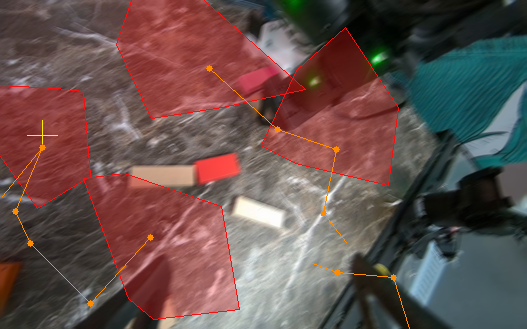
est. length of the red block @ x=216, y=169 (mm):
61
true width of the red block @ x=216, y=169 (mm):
32
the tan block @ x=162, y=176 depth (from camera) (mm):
236
